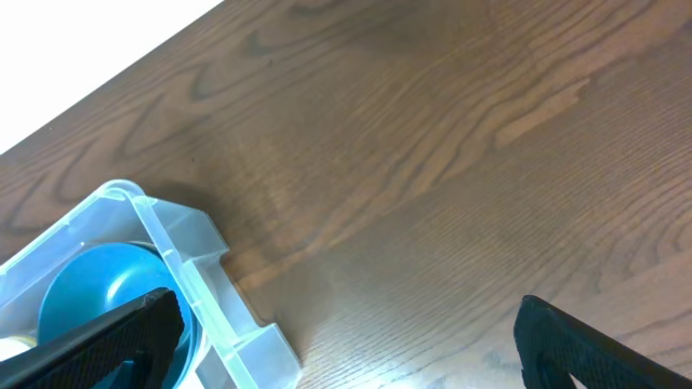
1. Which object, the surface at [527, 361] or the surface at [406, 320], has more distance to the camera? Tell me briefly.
Farther: the surface at [406, 320]
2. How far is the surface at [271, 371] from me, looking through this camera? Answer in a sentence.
That's 35.0 cm.
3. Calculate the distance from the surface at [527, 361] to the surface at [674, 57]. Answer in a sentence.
I'd say 44.1 cm.
